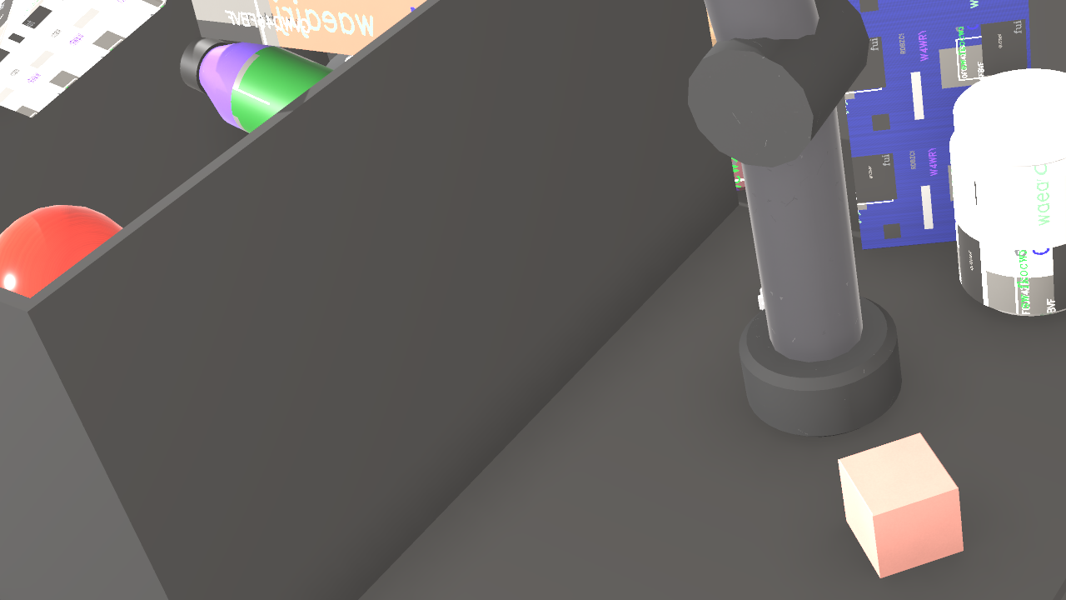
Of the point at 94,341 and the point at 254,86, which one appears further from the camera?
the point at 254,86

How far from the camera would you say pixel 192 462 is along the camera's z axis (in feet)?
2.079

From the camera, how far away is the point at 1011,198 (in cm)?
74.3

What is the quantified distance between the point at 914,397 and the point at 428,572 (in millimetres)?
234

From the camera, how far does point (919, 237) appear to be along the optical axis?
84.6 cm

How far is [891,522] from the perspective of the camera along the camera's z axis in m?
0.660

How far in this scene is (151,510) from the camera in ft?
2.043

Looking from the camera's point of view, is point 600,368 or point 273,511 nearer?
point 273,511

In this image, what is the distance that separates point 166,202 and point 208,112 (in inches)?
15.75

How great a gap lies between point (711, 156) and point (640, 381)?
0.462 feet

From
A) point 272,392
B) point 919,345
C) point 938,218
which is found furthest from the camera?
point 938,218

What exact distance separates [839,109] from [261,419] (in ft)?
1.480

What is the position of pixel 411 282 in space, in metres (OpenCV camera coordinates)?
(-0.052, -0.007, 0.711)

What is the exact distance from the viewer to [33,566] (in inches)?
28.31

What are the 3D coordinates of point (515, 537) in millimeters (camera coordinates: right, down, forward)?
(-8, 106, 741)

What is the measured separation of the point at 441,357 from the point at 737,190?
0.256m

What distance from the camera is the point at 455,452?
29.98 inches

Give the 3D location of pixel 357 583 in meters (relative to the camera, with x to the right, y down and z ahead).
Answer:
(-0.077, 0.124, 0.728)

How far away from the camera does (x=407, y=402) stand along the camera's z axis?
0.727m

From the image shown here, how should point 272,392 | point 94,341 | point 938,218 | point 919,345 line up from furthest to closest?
point 938,218 > point 919,345 > point 272,392 > point 94,341

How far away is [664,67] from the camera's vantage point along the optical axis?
82.4 centimetres

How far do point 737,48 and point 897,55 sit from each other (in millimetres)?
170

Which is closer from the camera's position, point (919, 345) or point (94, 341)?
point (94, 341)
